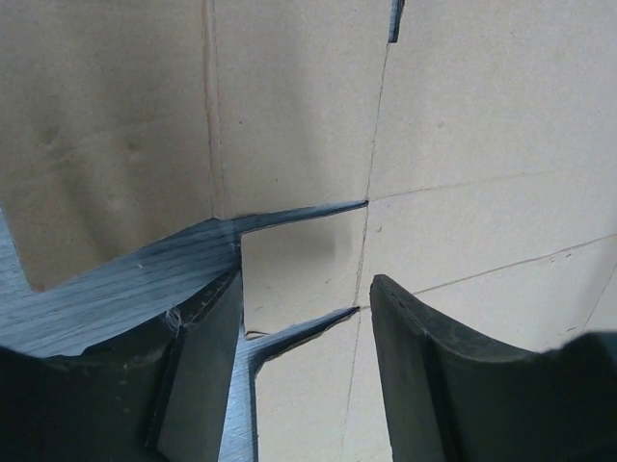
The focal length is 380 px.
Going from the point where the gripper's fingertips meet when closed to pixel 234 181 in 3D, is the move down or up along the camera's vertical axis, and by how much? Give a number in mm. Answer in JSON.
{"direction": "up", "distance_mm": 35}

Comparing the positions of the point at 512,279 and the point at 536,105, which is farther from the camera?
the point at 512,279

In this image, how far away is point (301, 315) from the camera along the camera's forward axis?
0.572 ft

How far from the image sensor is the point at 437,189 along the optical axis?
17.6 cm

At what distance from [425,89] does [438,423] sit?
0.401 feet

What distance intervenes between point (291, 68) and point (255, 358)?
0.413ft

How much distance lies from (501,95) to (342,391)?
175mm

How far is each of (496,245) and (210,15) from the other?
191 mm

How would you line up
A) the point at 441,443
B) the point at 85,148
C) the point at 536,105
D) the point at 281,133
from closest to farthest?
1. the point at 441,443
2. the point at 85,148
3. the point at 281,133
4. the point at 536,105

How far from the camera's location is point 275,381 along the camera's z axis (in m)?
0.189

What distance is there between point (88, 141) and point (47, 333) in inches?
2.77

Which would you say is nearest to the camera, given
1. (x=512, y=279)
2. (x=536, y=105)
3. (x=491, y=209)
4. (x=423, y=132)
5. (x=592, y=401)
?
(x=592, y=401)

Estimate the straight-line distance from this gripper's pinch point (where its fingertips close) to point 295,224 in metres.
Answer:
0.020

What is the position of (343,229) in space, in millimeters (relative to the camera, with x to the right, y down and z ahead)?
(15, -1, 162)

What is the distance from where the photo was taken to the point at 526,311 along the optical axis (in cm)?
27.5

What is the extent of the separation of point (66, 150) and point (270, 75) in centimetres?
6.3

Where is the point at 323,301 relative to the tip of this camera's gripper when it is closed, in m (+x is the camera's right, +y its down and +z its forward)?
(0.009, 0.015, 0.027)

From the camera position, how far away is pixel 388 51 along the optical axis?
0.438 feet

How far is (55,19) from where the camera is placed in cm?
9.0

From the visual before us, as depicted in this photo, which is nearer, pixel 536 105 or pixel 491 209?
pixel 536 105

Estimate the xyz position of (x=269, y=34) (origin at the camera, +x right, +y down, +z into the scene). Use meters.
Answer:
(-0.012, -0.060, 0.114)

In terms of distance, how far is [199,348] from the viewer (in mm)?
91

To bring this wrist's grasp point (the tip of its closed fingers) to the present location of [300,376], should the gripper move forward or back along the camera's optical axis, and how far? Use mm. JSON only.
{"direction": "forward", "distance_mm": 46}

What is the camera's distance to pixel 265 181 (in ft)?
0.445

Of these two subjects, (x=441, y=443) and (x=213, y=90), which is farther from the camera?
(x=213, y=90)

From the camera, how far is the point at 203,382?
96mm

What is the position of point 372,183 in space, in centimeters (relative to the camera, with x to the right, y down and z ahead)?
(2.6, -2.1, 15.7)
